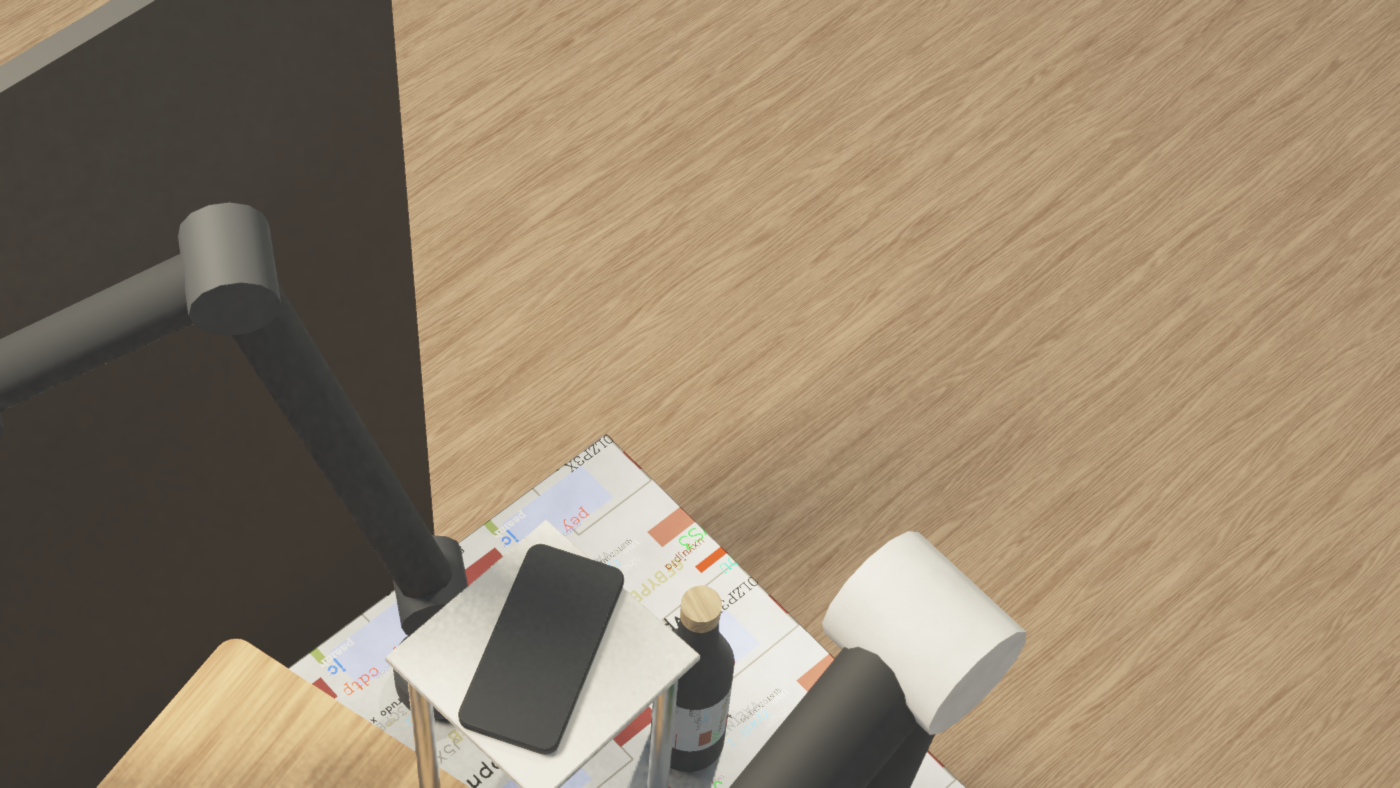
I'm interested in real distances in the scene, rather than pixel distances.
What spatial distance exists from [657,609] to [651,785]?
0.653 ft

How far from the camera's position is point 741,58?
11.095ft

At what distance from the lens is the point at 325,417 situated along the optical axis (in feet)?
5.488

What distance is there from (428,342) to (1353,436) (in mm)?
1128

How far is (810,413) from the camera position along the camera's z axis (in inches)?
121.74

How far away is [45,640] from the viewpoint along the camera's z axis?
2357 mm

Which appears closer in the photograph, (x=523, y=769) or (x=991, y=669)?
(x=991, y=669)

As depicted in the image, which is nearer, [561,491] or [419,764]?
[419,764]

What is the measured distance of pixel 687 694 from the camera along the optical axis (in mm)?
1925

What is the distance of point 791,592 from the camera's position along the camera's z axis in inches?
116.57

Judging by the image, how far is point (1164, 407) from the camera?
3.121 meters

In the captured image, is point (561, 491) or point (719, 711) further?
point (561, 491)

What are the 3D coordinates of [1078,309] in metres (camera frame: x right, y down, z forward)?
(0.471, -0.105, 3.193)

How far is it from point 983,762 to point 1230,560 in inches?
15.93

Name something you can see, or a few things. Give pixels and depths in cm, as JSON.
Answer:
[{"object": "phone", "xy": [541, 649], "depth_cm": 177.5}]

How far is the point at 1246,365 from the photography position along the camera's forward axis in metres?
3.160

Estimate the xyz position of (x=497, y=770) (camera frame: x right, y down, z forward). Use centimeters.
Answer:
(-16.1, 29.8, 203.6)

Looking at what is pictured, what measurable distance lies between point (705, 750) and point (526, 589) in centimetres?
28.7
